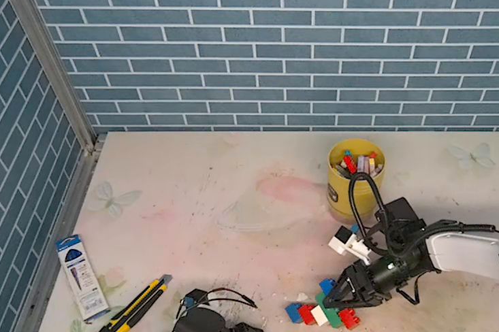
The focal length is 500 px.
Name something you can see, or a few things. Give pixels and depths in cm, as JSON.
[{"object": "white blue pen box", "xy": [86, 287], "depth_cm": 95.9}, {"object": "yellow black utility knife", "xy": [120, 324], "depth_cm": 90.8}]
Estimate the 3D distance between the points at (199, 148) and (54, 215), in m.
0.356
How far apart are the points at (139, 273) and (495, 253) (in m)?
0.686
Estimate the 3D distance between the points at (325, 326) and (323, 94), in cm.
54.3
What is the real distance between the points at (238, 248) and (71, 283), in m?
0.324
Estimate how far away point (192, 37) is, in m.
1.053
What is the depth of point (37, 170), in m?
1.054
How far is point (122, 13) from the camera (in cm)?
101.7
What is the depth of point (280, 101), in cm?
118.9
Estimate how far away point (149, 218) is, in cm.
108.3
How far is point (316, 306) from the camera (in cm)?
89.4
